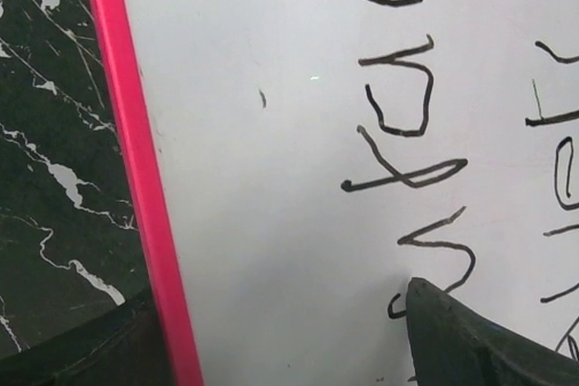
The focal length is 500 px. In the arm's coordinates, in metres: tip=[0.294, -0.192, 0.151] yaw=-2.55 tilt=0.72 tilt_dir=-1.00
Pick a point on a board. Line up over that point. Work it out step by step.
Board: at (399, 108)
Where the gripper would land: (296, 285)
Gap right in the image ~ 0.030 m
Gap up in the image ~ 0.052 m
Image right, in the arm's axes = (cos(yaw), sin(yaw)) = (cos(-2.55), sin(-2.55)) = (-0.830, -0.558)
Image up, in the arm's axes = (-sin(yaw), cos(yaw)) = (0.558, -0.830)
Move = gap right * image right + gap up * image up = 0.030 * (-0.830, -0.558) + 0.052 * (0.558, -0.830) = (0.004, -0.060) m
Goal = tip + move = (0.294, -0.192) + (0.004, -0.060) = (0.298, -0.252) m
Length of the move = sqrt(0.004**2 + (-0.060)**2) = 0.060 m
Lined up before moving (within 0.02 m)? 0.060 >= 0.02, so no
